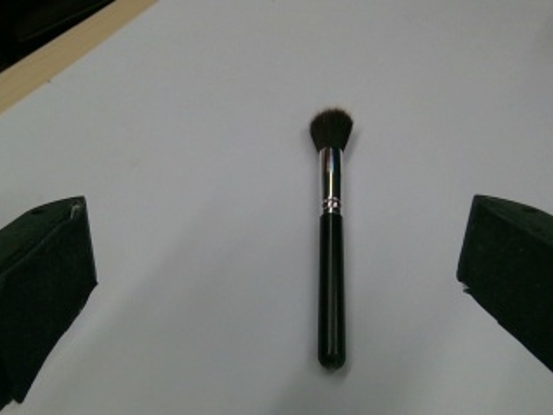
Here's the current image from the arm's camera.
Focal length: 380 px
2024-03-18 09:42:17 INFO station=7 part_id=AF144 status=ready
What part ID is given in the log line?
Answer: The part ID is AF144.
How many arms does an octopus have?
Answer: An octopus has eight arms.
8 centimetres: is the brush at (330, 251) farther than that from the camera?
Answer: Yes.
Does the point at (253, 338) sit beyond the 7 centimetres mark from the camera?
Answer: Yes.
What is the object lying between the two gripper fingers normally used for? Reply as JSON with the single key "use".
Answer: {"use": "applying or blending makeup"}
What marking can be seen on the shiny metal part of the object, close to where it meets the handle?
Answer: It has raised or grooved rings running around it.
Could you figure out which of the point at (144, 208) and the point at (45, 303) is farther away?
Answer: point at (144, 208)
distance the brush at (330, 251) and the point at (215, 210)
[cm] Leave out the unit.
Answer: 6.9
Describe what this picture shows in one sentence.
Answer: A makeup brush with a black handle, a silver metal collar and dark bristles lies on a plain white surface, with two dark gripper fingers at the left and right edges.
